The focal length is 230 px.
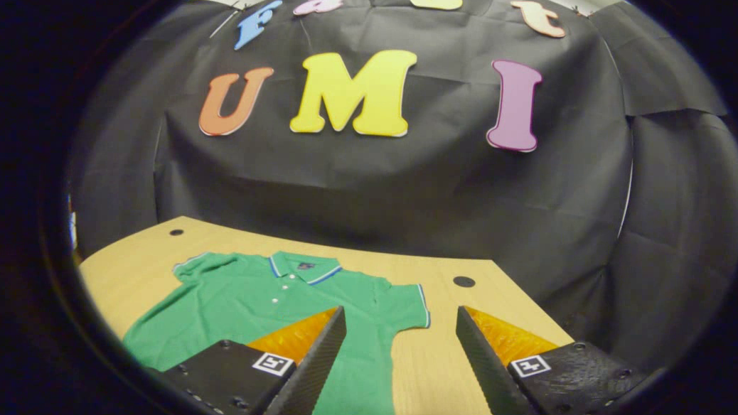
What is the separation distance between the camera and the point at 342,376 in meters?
0.212

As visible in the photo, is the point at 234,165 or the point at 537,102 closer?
the point at 537,102

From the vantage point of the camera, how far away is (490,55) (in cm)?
45.3

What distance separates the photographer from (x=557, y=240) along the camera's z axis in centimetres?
48.7

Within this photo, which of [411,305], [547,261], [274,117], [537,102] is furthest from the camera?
[274,117]

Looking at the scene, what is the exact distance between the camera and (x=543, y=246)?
50.9 centimetres

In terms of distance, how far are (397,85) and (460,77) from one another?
180 mm

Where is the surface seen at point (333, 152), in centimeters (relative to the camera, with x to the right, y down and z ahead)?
(-10.1, -17.1, 60.7)

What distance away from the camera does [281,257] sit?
0.514m

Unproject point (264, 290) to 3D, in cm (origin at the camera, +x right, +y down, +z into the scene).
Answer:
(-20.9, 17.9, 38.0)

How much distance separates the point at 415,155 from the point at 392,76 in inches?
10.93

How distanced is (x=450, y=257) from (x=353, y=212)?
1.044 ft

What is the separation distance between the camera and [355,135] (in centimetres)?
59.0

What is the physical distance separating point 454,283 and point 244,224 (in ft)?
2.232

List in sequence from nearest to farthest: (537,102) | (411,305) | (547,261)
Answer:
(411,305)
(537,102)
(547,261)

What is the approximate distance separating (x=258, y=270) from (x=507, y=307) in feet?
1.769

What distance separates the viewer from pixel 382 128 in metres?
0.573

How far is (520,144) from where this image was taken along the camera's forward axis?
1.590 ft

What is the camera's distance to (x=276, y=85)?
0.605 meters

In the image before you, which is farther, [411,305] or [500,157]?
[500,157]

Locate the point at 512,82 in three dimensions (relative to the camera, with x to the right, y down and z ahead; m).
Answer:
(0.379, -0.405, 0.446)

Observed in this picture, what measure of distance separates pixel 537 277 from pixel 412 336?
493mm
